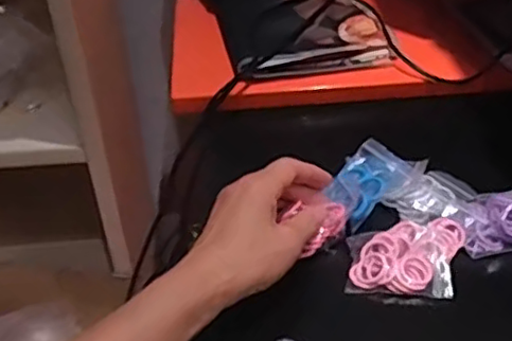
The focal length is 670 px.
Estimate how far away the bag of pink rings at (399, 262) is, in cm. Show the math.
Edge pixels: (353, 250), (459, 250)
Physical span ≈ 8.1 cm
Apparent span = 459 − 353 = 106 px
Distance = focal length × physical span ÷ apparent span = 670 × 8.1 ÷ 106 = 51.2 cm
